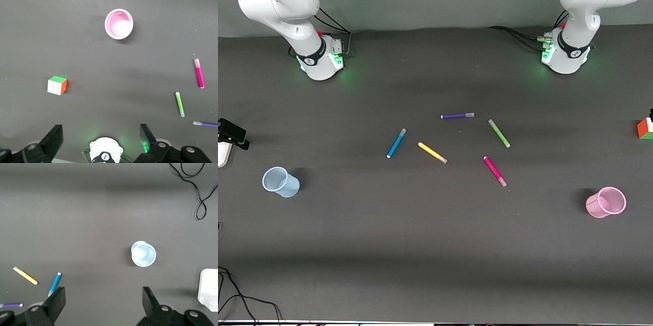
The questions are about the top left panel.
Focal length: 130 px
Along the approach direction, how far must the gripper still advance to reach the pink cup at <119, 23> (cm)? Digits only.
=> 35.6
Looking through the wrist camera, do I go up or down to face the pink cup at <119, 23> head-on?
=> up
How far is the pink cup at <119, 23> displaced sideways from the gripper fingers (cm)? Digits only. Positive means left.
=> -4.4
